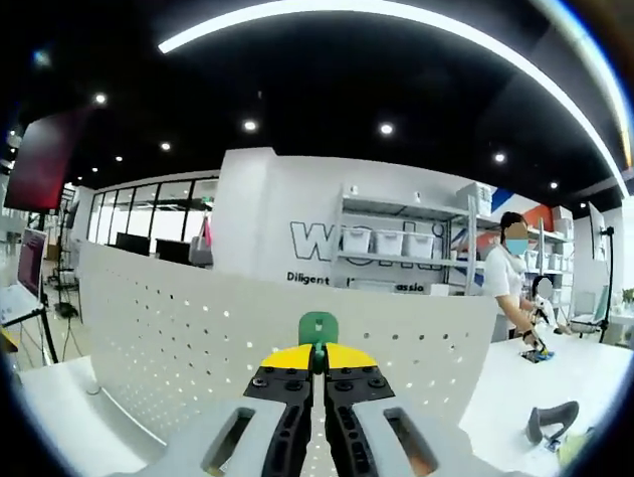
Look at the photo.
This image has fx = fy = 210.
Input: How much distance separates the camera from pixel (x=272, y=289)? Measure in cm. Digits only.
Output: 17.8
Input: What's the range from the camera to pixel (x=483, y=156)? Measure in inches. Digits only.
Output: 87.8
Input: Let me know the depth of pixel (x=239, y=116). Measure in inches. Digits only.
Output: 98.4
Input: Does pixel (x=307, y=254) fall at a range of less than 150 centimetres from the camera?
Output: no
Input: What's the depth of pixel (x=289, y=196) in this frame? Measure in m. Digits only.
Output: 2.753
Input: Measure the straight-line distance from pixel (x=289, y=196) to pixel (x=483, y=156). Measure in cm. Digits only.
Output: 291.9
